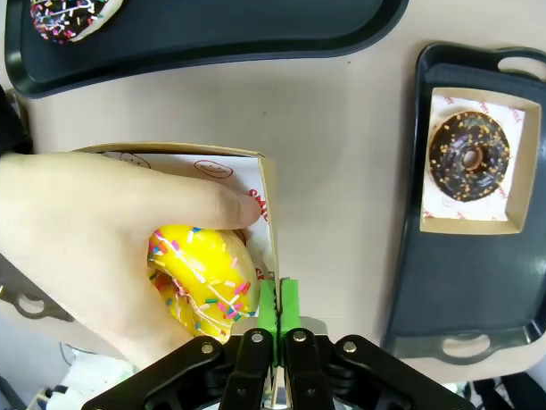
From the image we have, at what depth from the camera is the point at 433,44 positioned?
0.250 m

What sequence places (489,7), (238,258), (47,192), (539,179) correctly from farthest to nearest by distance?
(539,179)
(489,7)
(238,258)
(47,192)

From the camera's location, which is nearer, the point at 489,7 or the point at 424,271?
the point at 489,7

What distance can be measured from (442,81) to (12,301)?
0.794 m

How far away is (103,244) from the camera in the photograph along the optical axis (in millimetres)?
123

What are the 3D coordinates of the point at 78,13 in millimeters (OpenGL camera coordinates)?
(-210, 208, -263)

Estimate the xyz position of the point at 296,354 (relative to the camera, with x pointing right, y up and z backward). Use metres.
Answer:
(0.008, -0.052, -0.106)

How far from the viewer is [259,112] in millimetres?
325

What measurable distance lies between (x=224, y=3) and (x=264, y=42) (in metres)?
0.062

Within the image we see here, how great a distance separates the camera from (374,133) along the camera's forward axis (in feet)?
1.040

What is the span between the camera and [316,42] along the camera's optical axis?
290 millimetres

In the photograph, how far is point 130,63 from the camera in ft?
1.047

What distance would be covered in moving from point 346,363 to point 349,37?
287 millimetres

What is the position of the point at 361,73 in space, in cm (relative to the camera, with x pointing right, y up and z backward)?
(8.8, 13.1, -29.7)

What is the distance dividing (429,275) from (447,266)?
25mm

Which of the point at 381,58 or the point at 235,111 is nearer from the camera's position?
the point at 381,58

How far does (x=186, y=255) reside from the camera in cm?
14.7

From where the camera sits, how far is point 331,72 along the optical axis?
301mm

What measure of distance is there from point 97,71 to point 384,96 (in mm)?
326

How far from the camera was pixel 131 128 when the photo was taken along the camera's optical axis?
13.68 inches

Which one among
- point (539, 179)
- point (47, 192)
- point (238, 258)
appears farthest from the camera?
point (539, 179)

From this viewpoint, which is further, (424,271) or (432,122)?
(424,271)

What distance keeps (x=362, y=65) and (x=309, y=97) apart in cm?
6.4
